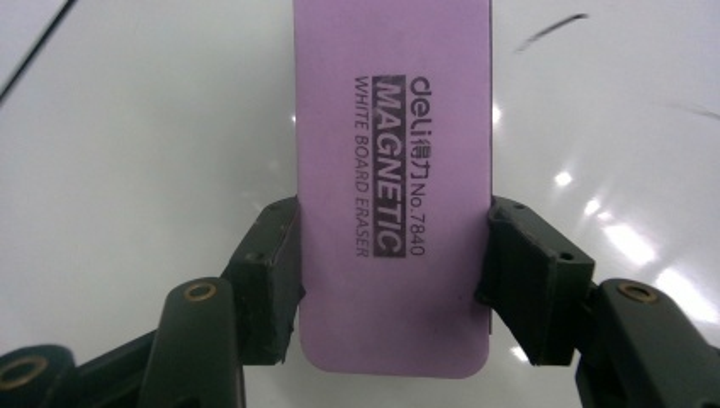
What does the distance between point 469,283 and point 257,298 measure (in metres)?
0.05

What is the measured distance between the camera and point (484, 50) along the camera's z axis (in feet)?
0.29

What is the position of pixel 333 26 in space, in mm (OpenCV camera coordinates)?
(-6, -44, 90)

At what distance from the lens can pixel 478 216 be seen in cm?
9.2

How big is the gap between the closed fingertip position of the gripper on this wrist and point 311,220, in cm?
2.7

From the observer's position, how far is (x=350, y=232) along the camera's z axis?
0.10 meters

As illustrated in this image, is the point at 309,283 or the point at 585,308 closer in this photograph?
the point at 585,308

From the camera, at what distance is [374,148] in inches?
3.67

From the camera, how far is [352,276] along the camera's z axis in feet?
0.32

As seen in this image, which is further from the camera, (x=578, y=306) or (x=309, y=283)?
(x=309, y=283)

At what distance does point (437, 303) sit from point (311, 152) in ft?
0.17

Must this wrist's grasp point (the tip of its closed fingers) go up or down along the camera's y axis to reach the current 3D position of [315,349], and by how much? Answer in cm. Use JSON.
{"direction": "down", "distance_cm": 3.2}

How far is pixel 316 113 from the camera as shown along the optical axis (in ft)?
0.31

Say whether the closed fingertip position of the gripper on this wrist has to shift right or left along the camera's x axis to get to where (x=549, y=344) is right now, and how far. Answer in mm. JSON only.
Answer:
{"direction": "right", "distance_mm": 29}

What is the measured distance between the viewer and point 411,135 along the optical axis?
3.61 inches

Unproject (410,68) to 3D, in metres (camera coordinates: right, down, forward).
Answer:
(0.013, -0.033, 0.089)

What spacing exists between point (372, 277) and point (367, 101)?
4.6cm

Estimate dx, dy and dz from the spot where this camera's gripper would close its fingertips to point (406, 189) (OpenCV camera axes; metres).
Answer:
(0.003, -0.012, -0.018)

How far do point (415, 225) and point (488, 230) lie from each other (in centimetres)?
1.8

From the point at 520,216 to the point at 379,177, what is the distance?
0.04 meters

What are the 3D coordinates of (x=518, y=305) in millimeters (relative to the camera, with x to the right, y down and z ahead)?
(35, 22, 80)

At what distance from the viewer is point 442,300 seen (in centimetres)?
9.7

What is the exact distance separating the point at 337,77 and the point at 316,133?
15 millimetres

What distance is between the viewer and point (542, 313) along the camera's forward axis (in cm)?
7.2
